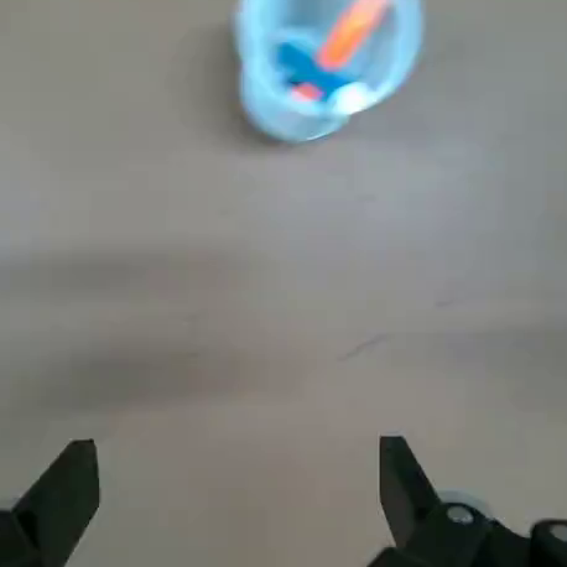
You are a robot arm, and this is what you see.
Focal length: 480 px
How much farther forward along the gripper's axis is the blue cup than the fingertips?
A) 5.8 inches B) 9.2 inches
A
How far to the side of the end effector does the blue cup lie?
Right by 0.7 inches.
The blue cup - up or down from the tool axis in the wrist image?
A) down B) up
B
